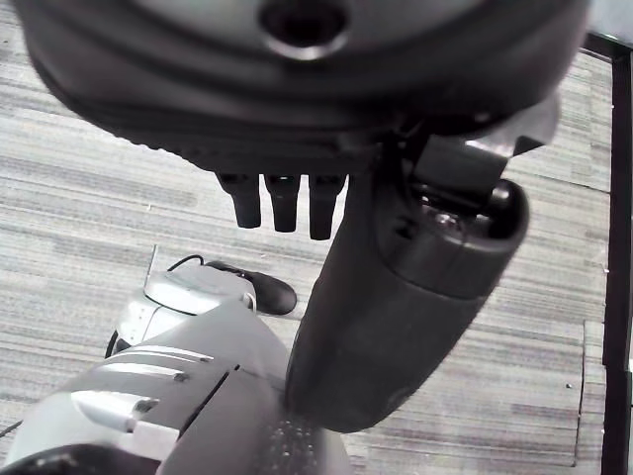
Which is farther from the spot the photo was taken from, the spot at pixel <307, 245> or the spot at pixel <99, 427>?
the spot at pixel <307, 245>
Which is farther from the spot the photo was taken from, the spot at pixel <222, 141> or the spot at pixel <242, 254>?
the spot at pixel <242, 254>
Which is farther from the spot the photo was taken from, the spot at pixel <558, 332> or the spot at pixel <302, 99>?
the spot at pixel <558, 332>
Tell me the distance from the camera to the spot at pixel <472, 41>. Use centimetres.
4.1 centimeters
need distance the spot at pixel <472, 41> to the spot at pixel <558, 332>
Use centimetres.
86.6 centimeters
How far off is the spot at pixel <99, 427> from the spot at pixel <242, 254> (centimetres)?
50.4 centimeters
